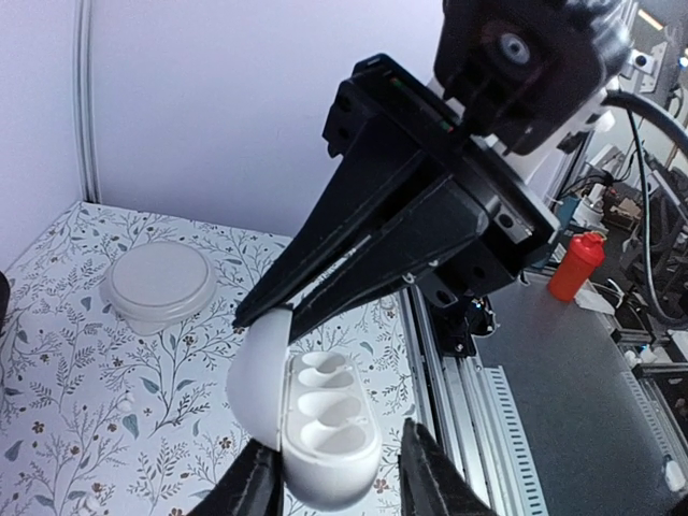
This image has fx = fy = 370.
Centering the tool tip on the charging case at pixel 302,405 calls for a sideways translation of 1.0 cm to the left.
